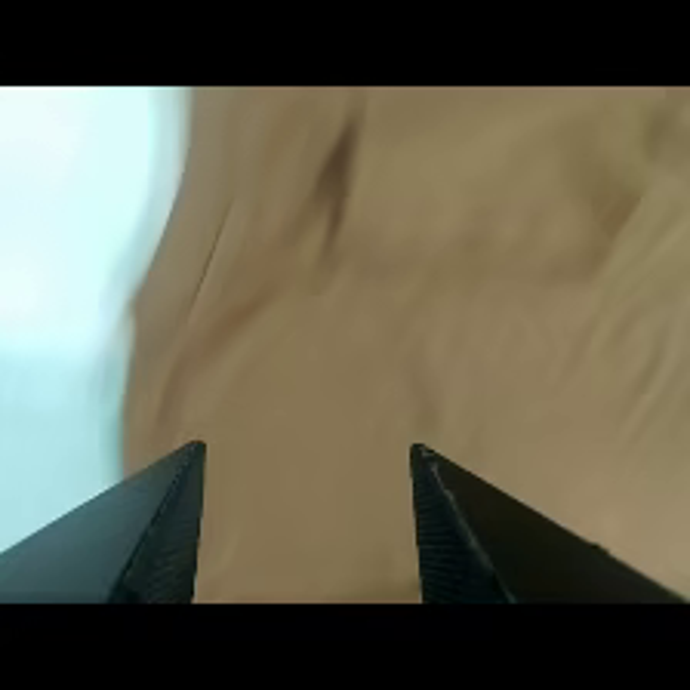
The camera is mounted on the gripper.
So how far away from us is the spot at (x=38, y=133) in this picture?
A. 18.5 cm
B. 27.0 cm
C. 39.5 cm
B.
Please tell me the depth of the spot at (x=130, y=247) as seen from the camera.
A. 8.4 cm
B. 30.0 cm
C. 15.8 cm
B.
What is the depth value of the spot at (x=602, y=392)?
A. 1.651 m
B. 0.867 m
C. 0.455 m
C.
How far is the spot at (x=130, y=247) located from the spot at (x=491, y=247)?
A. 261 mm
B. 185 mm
B.
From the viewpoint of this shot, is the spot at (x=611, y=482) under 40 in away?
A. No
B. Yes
B.
